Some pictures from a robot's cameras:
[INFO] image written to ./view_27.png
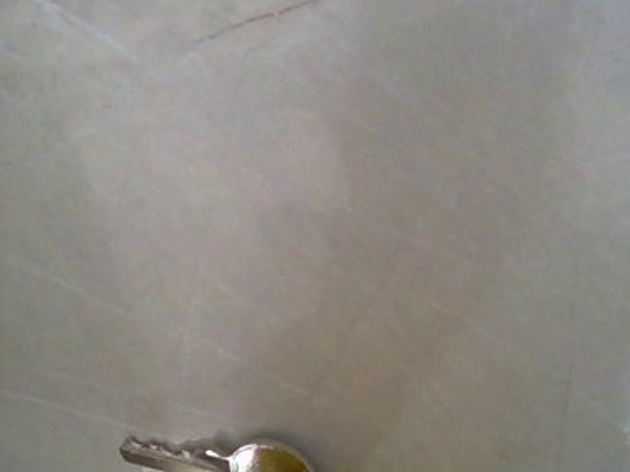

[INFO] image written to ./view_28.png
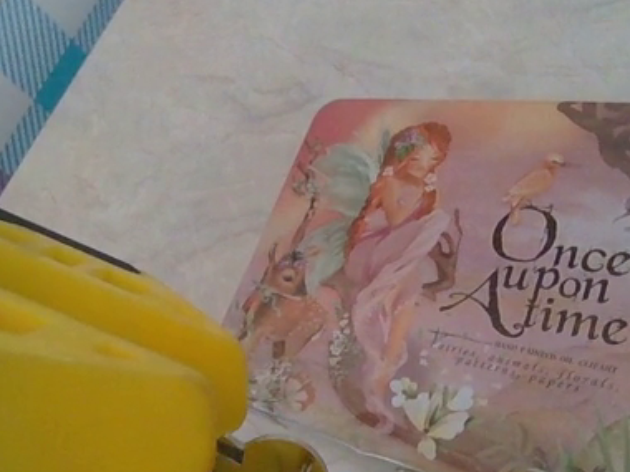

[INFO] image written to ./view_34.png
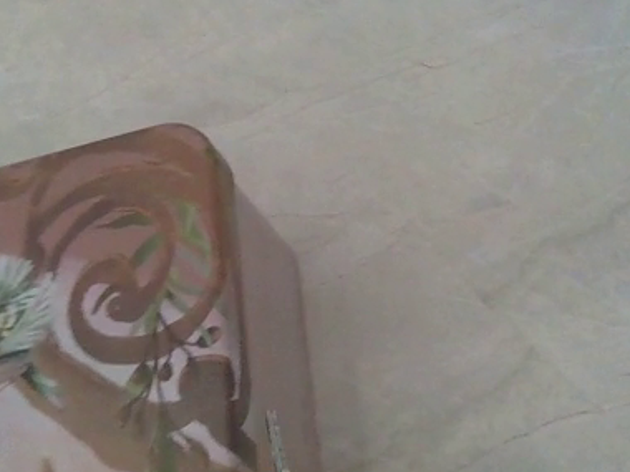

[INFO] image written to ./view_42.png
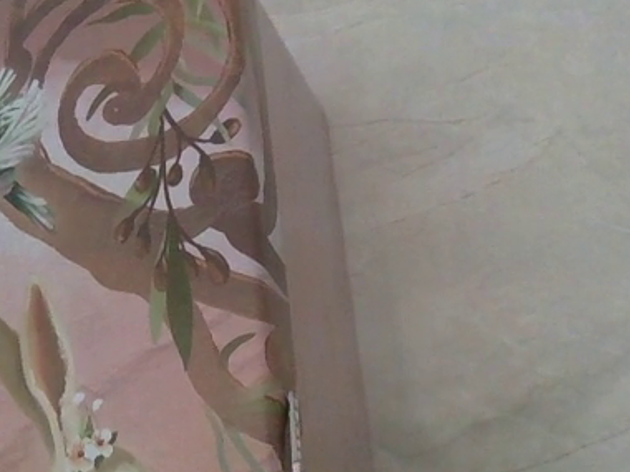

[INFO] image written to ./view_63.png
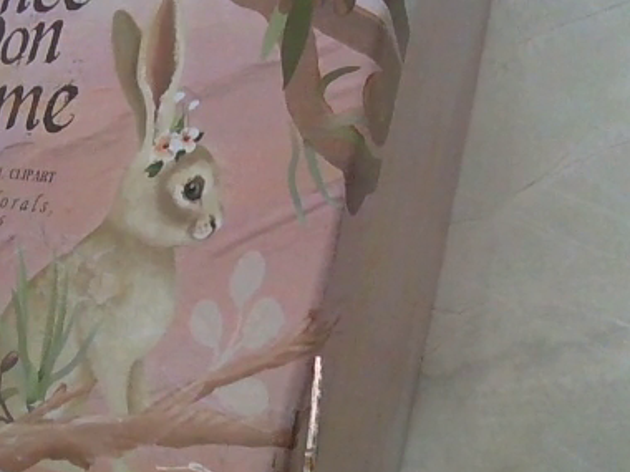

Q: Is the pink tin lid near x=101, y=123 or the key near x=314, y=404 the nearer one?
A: key
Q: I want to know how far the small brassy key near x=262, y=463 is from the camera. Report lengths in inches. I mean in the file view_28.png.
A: 4.0
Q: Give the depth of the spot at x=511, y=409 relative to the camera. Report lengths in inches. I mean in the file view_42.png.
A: 6.8
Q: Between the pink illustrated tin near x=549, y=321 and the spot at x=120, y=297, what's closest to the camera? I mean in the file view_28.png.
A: spot at x=120, y=297
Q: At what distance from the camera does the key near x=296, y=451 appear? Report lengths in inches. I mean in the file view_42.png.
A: 3.9
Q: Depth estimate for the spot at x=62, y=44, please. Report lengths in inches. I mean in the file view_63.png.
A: 5.5
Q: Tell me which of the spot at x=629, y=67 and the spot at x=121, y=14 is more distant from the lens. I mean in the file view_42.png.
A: spot at x=629, y=67
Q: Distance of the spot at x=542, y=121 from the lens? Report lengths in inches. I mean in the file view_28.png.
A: 12.0
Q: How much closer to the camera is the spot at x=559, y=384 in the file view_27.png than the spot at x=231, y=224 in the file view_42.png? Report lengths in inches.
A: 1.1
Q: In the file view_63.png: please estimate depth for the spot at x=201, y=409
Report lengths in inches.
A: 4.1
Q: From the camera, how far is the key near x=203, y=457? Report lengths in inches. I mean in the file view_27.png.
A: 3.8
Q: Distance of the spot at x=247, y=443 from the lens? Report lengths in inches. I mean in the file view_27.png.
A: 3.7
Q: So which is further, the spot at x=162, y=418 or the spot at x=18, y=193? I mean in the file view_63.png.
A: spot at x=18, y=193
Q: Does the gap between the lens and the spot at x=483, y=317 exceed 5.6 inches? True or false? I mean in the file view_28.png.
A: true
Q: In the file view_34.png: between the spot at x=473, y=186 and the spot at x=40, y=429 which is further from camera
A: spot at x=473, y=186
